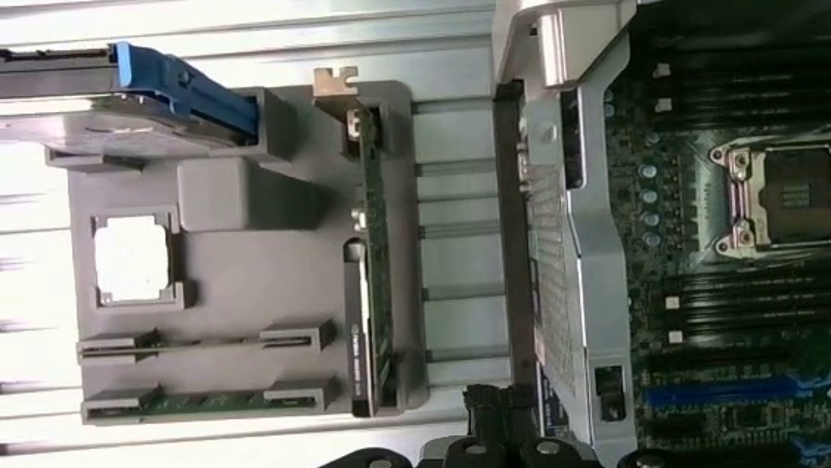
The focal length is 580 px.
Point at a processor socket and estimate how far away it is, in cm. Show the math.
Pixel: (794, 188)
Edges: (790, 137), (798, 254)
Apparent span = sqrt((798 - 790)**2 + (254 - 137)**2) = 117 px
True span ~ 7.1 cm
Distance from the camera = focal length * true span / apparent span = 580 * 7.1 / 117 = 35.2 cm
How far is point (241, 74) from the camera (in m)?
0.37
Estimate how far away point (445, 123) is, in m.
0.37
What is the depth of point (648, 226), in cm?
35.2
